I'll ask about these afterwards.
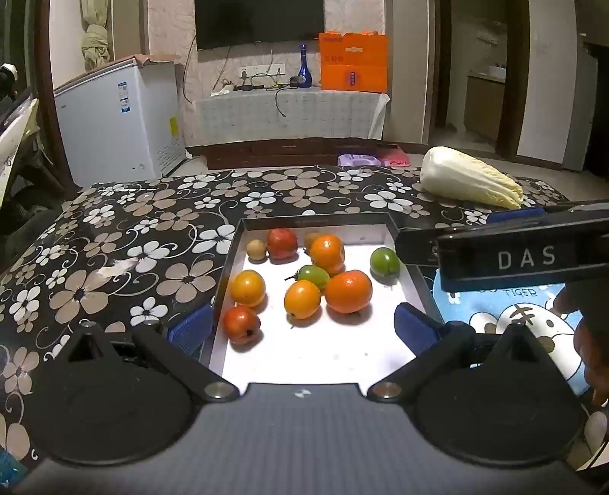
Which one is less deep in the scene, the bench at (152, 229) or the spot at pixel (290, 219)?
In this photo, of the bench at (152, 229) and the spot at pixel (290, 219), the one closer to the camera is the spot at pixel (290, 219).
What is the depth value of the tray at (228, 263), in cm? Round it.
Looking through the camera, the tray at (228, 263) is about 26 cm away.
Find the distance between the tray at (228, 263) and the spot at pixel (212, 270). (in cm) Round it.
Taking depth into account, the tray at (228, 263) and the spot at pixel (212, 270) are 6 cm apart.
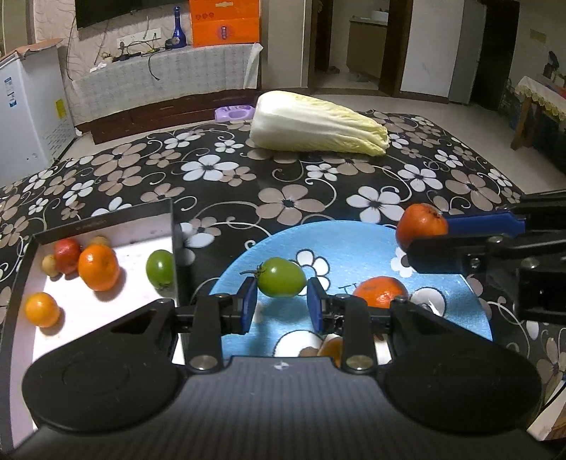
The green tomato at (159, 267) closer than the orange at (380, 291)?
No
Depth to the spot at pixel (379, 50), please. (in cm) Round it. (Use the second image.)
The camera is separated from the spot at pixel (379, 50) by 234 cm.
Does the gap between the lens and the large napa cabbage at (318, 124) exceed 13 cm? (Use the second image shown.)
Yes
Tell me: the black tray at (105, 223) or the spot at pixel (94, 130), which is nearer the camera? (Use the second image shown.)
Between the black tray at (105, 223) and the spot at pixel (94, 130), the one closer to the camera is the black tray at (105, 223).
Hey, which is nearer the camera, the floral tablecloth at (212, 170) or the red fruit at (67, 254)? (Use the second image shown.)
Between the floral tablecloth at (212, 170) and the red fruit at (67, 254), the one more in the foreground is the red fruit.
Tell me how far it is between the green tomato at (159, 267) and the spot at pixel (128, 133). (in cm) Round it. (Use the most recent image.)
From the green tomato at (159, 267) to the spot at pixel (128, 133) it is 170 cm.
